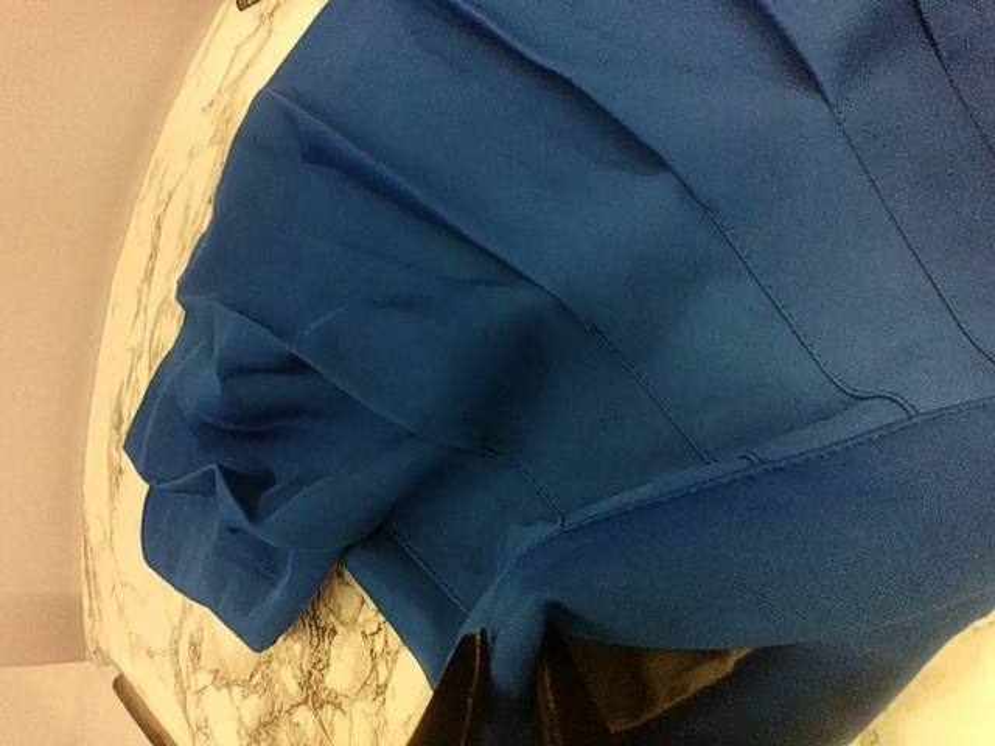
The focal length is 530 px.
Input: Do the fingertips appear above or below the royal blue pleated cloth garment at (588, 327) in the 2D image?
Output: Below.
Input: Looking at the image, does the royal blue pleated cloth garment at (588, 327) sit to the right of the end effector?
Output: Yes.
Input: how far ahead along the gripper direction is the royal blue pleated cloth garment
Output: 8.2 centimeters.
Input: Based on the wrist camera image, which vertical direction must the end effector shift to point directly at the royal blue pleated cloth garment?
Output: Up.
